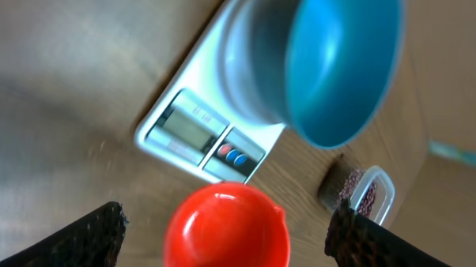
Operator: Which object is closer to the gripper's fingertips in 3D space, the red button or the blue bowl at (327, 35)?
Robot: The red button.
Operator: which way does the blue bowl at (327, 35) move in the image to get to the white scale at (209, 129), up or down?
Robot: Down.
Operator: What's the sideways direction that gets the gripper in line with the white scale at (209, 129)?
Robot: Left.
